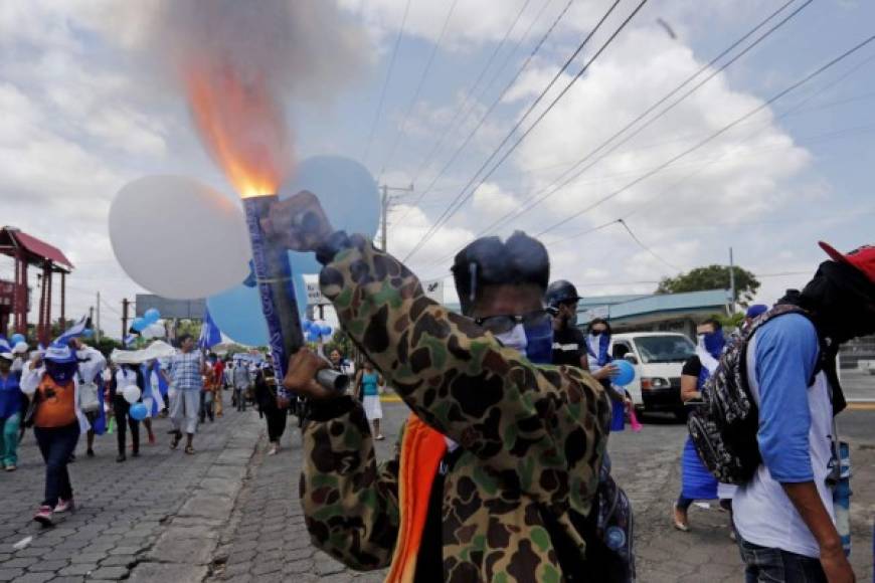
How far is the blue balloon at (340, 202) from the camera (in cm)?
171.8
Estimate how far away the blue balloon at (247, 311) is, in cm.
228.9
